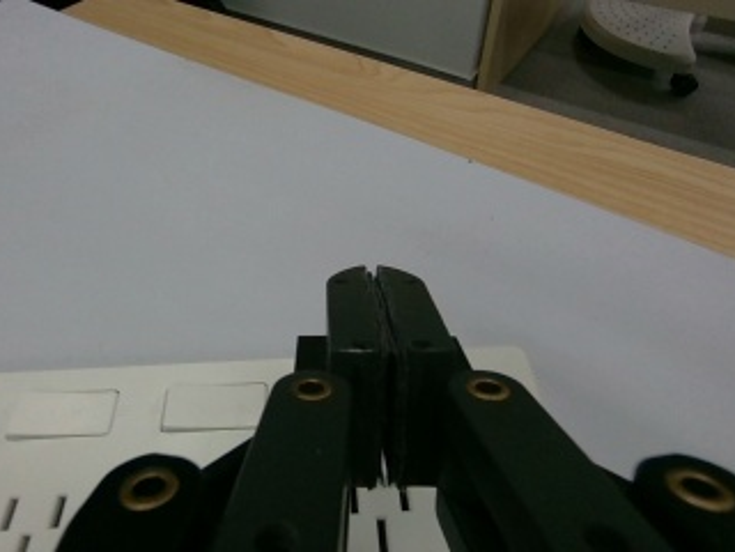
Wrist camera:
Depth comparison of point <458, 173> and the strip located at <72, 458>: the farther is point <458, 173>.
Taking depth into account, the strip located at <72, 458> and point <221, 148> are 6.8 in apart.
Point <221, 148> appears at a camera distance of 10.1 in.
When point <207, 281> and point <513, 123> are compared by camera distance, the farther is point <513, 123>.
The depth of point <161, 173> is 9.5 in.
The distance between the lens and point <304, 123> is 10.7 in.
